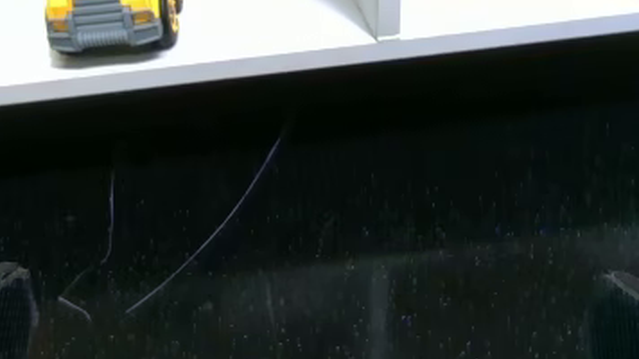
Report the depth value at point (171, 78).
1) 11 inches
2) 31 inches
3) 50 inches
4) 19 inches
Answer: 1) 11 inches
Does the camera see point (83, 36) at a greater distance than point (507, 216)?
1) No
2) Yes
Answer: 1) No
Estimate the distance between the camera and the white shelf at (253, 13).
1) 6 inches
2) 28 inches
3) 60 inches
4) 13 inches
Answer: 4) 13 inches
Give me the depth of point (496, 194).
1) 13 inches
2) 19 inches
Answer: 1) 13 inches
between point (164, 176) and point (381, 264) which is further from camera
1) point (381, 264)
2) point (164, 176)
Answer: 2) point (164, 176)
Give me the depth of point (340, 270).
1) 12 inches
2) 18 inches
Answer: 1) 12 inches
